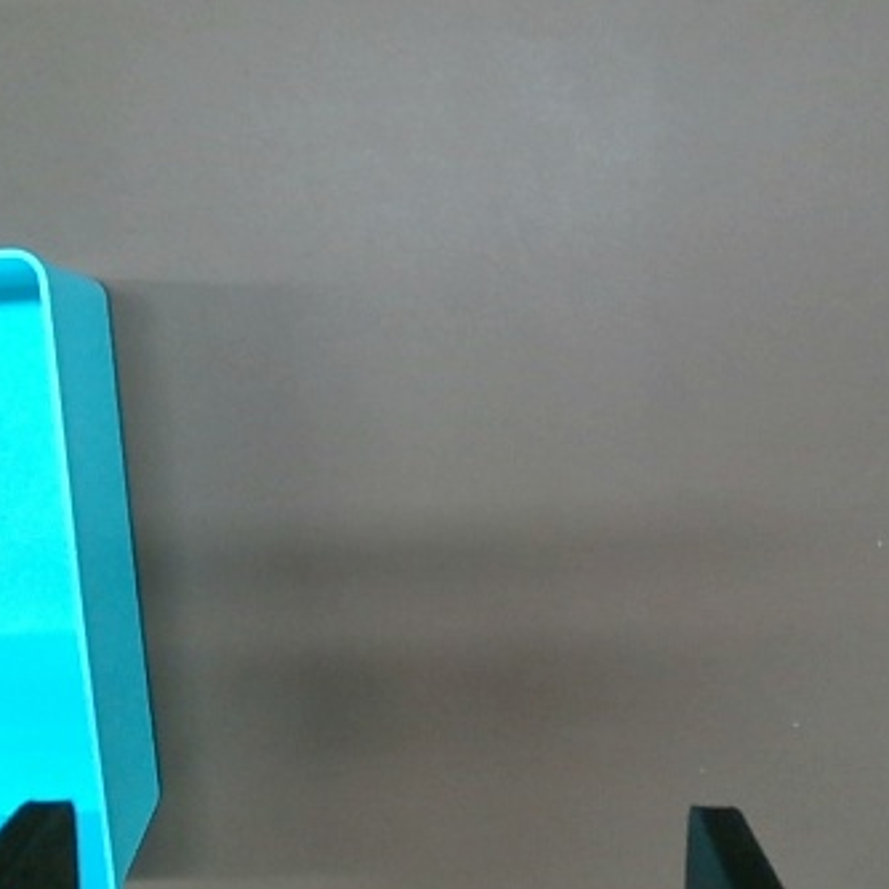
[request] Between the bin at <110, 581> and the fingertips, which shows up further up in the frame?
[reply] the bin at <110, 581>
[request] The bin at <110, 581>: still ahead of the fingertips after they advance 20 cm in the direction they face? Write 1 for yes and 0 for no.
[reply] 1
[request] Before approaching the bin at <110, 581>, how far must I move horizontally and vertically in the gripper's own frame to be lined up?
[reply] left 15.7 cm, down 3.9 cm
